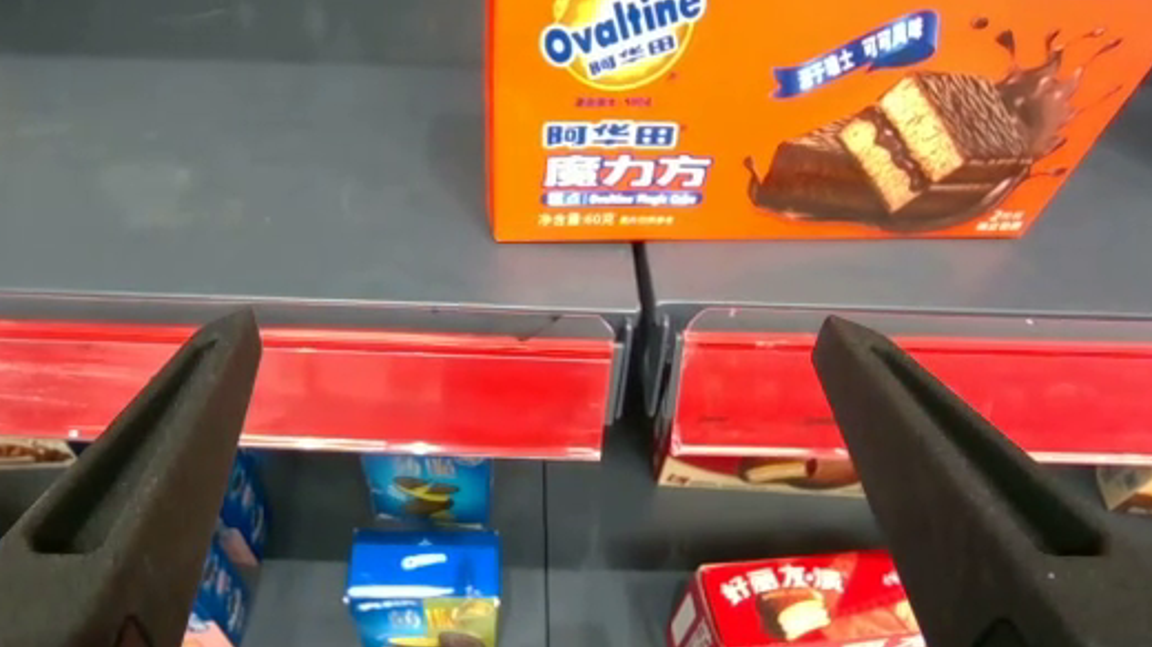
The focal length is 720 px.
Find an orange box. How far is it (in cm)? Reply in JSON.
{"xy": [829, 94], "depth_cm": 19.2}
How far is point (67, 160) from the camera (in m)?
0.260
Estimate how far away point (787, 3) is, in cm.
17.4
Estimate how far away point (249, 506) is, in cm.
58.1
